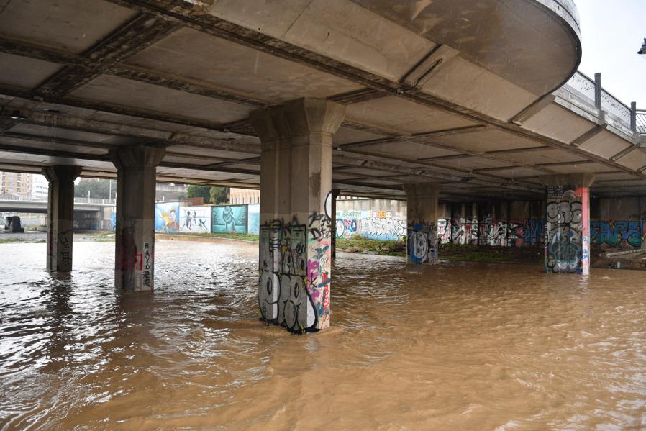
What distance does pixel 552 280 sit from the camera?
20.6m

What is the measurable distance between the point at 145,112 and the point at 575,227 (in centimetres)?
2102

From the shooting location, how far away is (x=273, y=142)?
36.6 feet

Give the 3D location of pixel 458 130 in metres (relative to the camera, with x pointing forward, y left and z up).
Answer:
(13.23, -3.98, 2.49)

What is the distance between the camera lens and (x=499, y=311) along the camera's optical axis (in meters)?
13.2

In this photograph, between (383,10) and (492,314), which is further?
(492,314)

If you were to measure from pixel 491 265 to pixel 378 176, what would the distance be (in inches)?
380

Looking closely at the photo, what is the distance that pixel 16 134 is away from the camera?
1409cm

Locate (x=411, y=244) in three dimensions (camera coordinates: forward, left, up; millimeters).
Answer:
(29781, -5818, -1900)

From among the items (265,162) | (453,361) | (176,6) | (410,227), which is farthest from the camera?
(410,227)

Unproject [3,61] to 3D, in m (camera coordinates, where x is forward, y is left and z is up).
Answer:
(7.66, 5.43, 2.62)

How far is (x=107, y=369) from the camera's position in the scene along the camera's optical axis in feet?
25.7

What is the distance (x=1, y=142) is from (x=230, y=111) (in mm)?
10178

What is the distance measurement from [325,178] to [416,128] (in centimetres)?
409

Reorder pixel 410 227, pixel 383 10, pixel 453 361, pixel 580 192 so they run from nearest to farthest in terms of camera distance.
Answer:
pixel 383 10 → pixel 453 361 → pixel 580 192 → pixel 410 227

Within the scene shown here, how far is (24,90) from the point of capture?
922 cm

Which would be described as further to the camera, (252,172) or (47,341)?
(252,172)

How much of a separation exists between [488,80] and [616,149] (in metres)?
11.5

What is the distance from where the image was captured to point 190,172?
23.9m

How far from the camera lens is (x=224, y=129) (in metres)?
12.8

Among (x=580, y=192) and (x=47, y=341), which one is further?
(x=580, y=192)

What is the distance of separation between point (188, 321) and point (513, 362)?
778 centimetres

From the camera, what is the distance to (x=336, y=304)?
47.0 feet
